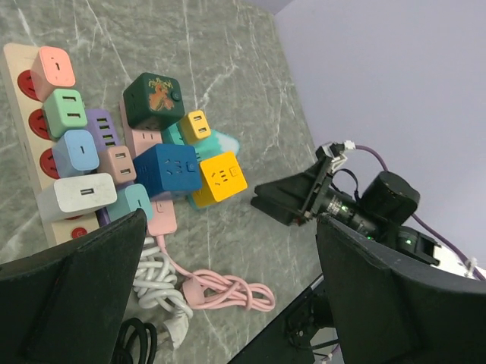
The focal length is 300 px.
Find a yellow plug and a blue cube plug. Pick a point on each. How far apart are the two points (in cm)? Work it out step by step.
Yellow plug: at (223, 178), depth: about 40.8 cm
Blue cube plug: at (74, 153), depth: about 29.0 cm
Offset in the image plane: about 14.1 cm
Depth offset = 40.8 - 29.0 = 11.8 cm
Total distance = sqrt(offset in the image plane^2 + depth offset^2) = sqrt(14.1^2 + 11.8^2) = 18.4 cm
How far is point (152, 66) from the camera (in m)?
0.48
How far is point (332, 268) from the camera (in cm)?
12.2
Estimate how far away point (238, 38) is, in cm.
69.0
